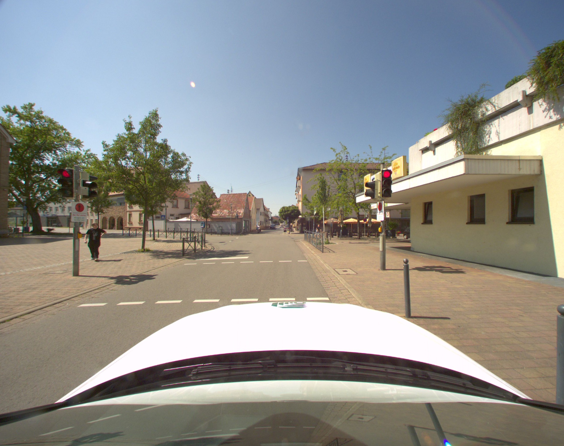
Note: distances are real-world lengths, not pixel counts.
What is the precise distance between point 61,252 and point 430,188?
18327 mm

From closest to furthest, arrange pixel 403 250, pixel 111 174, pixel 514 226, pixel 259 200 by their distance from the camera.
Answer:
pixel 514 226 < pixel 403 250 < pixel 111 174 < pixel 259 200

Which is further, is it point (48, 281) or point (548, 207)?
point (48, 281)

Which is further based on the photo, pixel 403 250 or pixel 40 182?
pixel 40 182

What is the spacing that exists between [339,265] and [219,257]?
5545mm

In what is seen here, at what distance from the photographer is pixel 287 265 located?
7.63 meters

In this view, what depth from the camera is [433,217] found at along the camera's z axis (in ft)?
30.4

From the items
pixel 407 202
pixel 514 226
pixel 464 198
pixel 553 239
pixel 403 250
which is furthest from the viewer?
pixel 407 202

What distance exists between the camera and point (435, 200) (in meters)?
9.22

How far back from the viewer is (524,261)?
5908 millimetres

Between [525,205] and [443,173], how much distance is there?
2458 mm

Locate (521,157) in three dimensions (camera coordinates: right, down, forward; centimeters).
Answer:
(641, -172, 575)

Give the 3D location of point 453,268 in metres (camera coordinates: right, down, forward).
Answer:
(5.00, 1.37, 6.29)

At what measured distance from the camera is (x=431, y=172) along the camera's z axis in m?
6.62

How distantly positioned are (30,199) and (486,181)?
43.5m

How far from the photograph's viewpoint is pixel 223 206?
4048 centimetres

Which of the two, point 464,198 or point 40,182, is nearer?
point 464,198

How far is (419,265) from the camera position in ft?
22.8

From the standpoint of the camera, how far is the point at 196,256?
10.8 metres

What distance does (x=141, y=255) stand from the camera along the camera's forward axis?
10.4m

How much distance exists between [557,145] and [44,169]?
138 ft

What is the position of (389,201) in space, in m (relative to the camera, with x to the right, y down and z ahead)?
(6.12, -1.19, 12.51)

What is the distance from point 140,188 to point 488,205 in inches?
604
